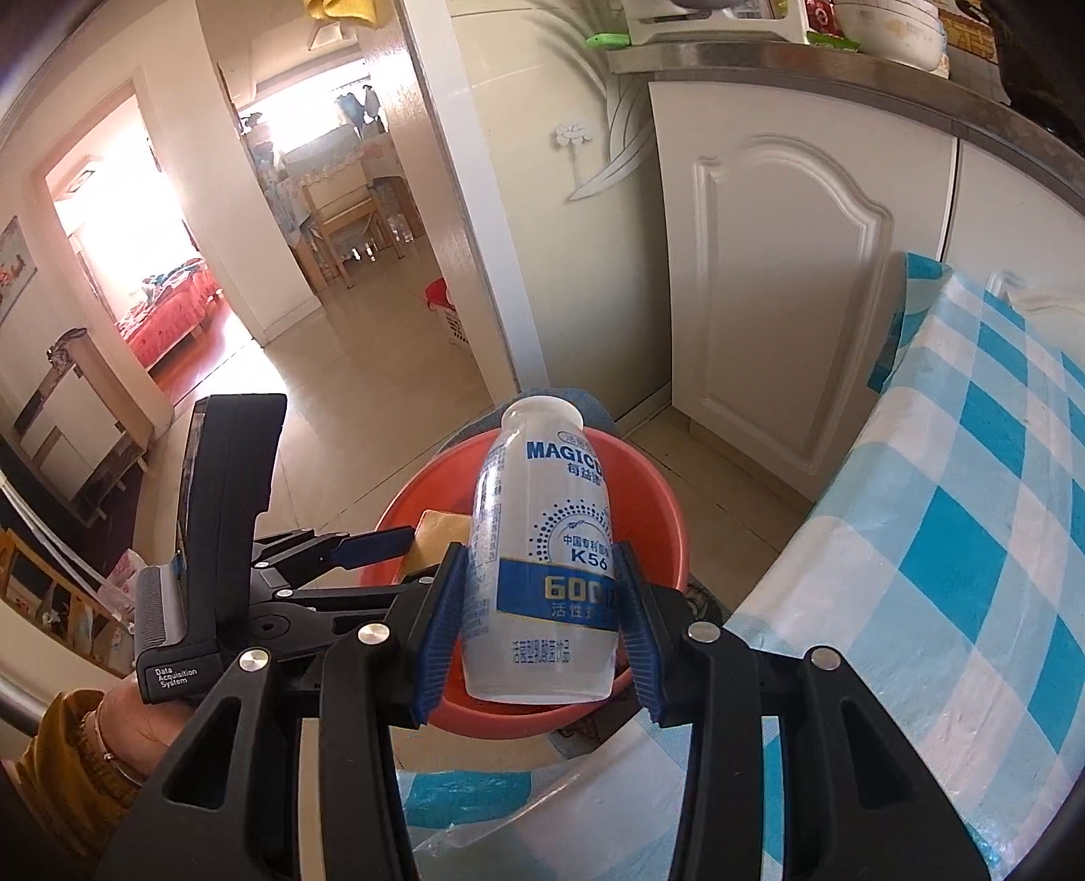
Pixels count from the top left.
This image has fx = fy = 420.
Question: Report the depth value at the bucket at [645, 512].
Answer: 11.4 in

Question: How much jaw opening does the white bottle at [540, 619] require?
Answer: 1.5 in

Question: Quick one: depth of the white bottle at [540, 619]?
Answer: 3.7 in

